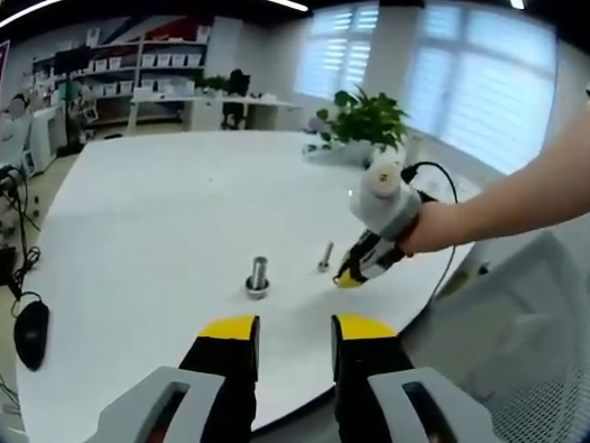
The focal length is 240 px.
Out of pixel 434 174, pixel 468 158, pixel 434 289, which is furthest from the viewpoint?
pixel 468 158

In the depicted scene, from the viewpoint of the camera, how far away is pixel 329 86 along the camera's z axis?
3.292m

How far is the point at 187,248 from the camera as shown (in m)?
0.403

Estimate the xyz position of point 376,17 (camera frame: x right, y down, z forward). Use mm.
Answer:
(1158, -2835, 2267)

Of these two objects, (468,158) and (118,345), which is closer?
(118,345)

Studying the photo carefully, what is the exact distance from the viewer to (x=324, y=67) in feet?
10.798

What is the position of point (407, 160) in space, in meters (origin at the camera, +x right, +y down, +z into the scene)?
(0.630, -0.332, 1.192)

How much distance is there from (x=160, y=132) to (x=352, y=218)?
393.4 cm

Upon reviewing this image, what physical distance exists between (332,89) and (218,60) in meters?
2.843

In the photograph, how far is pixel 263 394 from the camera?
0.734 ft

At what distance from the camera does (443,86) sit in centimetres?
189.5

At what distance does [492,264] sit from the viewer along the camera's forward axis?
1.629 meters

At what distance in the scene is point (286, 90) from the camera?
13.552 feet

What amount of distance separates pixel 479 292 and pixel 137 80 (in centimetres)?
560.4

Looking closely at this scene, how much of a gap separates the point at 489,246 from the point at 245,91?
3909 mm

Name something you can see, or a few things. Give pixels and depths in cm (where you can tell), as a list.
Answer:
- chair (529, 330)
- slim stud (325, 257): 41.8 cm
- potted plant (367, 117): 92.5 cm
- thick bolt (257, 274): 33.2 cm
- black mouse (30, 332)

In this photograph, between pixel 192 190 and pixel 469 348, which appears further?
pixel 192 190

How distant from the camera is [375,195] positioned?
9.42 inches
